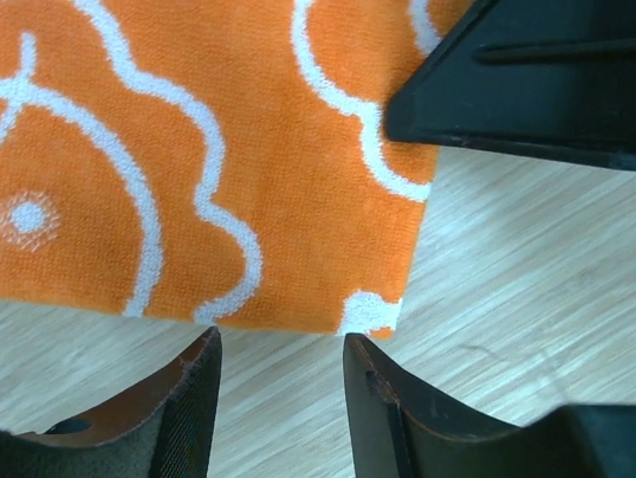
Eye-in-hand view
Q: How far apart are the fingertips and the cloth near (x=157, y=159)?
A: 73 mm
